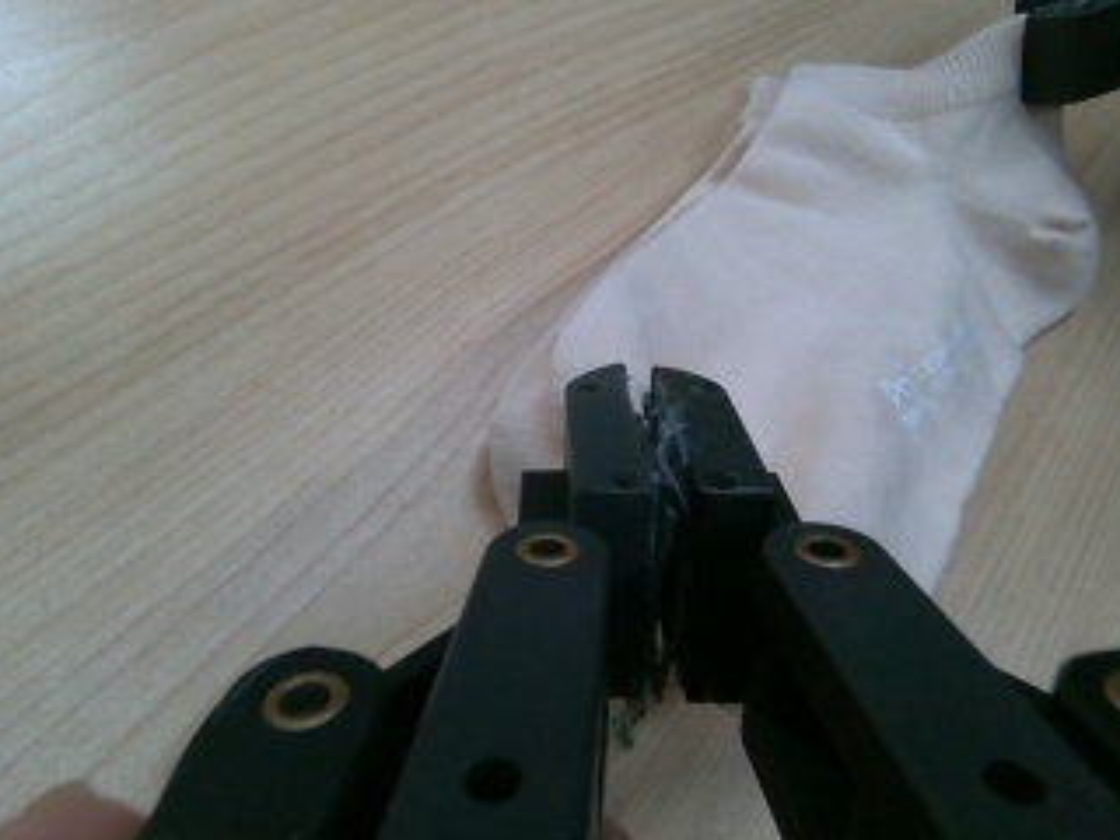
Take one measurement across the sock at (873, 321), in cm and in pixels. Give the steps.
True size ≈ 8.8 cm
Edges: (667, 216), (1009, 391)
Size in pixels = √((1009 − 667)² + (391 − 216)²) = 384 px
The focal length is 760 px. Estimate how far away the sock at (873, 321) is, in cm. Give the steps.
Distance from the camera = focal length × true size ÷ size in pixels = 760 × 8.8 ÷ 384 = 17.4 cm
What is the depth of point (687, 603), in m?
0.081
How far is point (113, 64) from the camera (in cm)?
15.7
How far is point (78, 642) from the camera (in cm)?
10.3
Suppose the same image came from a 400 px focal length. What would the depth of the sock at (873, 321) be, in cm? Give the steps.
Distance from the camera = focal length × true size ÷ size in pixels = 400 × 8.8 ÷ 384 = 9.2 cm
